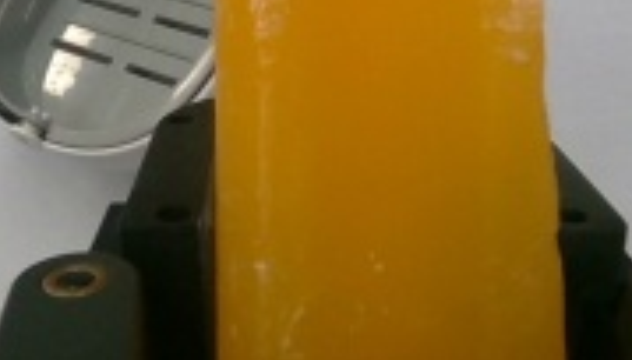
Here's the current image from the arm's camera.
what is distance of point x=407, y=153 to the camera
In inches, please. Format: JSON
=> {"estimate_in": 3.0}
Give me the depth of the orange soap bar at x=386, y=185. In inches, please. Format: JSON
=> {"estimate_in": 2.9}
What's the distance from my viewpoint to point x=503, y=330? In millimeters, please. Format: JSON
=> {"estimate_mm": 75}
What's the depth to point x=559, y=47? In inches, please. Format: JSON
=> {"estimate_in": 9.6}
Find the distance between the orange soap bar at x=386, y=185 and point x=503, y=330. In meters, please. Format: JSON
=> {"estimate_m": 0.018}
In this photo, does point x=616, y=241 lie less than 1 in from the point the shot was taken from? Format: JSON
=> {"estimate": false}
